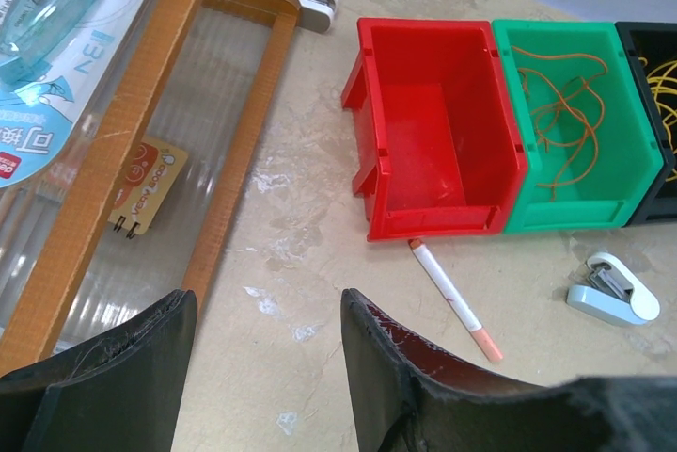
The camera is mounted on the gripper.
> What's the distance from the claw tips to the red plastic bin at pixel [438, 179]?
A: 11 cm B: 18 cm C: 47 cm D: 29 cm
D
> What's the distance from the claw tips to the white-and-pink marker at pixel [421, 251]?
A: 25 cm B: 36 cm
A
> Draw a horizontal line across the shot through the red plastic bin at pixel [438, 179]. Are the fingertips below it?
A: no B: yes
B
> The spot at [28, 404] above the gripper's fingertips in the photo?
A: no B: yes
A
